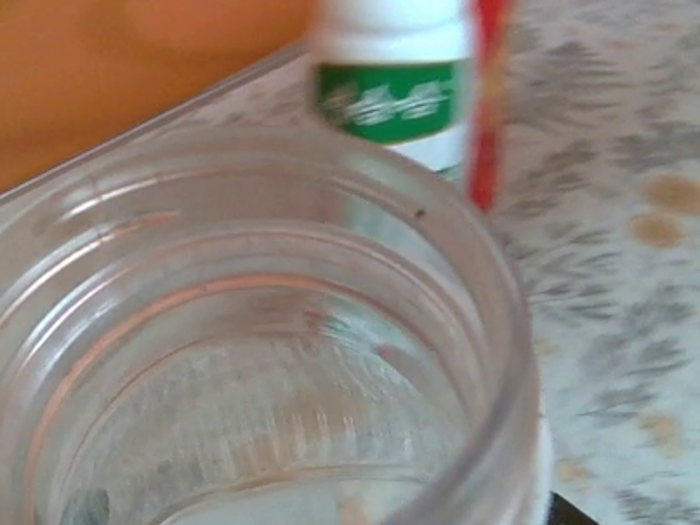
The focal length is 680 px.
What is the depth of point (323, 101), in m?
0.227
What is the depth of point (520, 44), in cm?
56.4
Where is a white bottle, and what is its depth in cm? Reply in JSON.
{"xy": [395, 26], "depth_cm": 20.2}
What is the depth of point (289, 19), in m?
0.616
